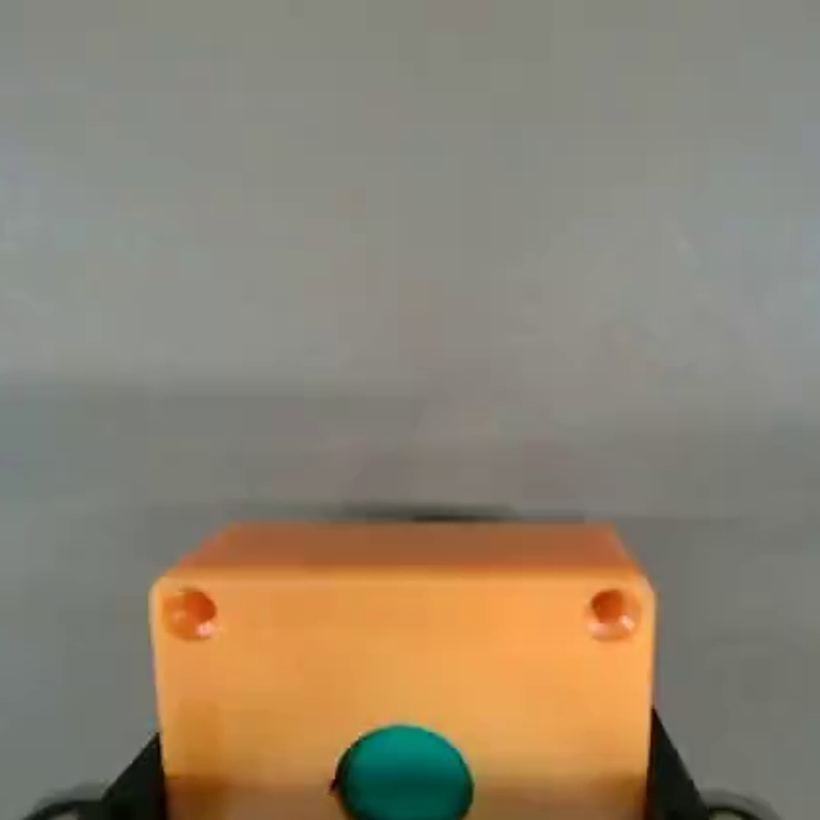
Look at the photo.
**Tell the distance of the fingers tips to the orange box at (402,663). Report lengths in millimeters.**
46 millimeters.

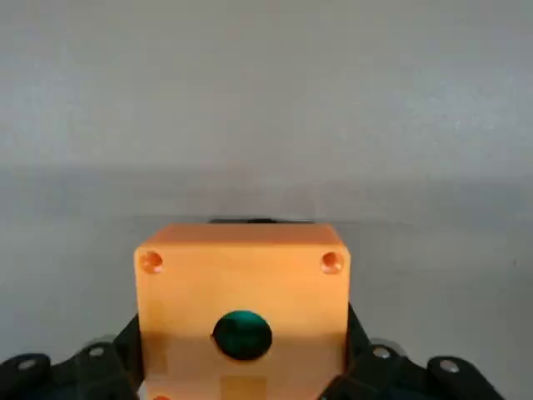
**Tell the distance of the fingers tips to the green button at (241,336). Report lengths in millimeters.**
35 millimeters.

